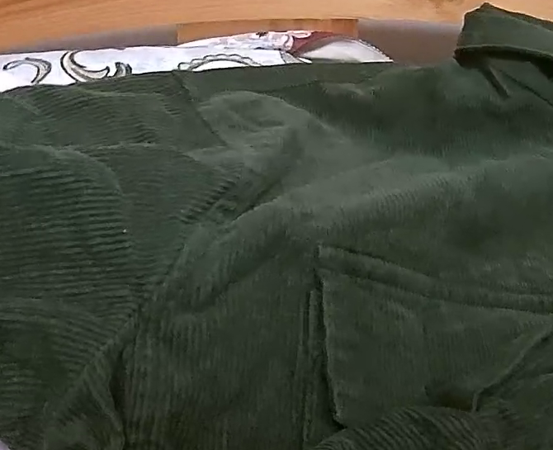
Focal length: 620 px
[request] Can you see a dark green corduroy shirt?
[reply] yes
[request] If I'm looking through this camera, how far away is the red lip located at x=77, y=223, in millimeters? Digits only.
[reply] no red lip in view
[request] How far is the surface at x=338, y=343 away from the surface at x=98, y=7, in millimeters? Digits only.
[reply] 309
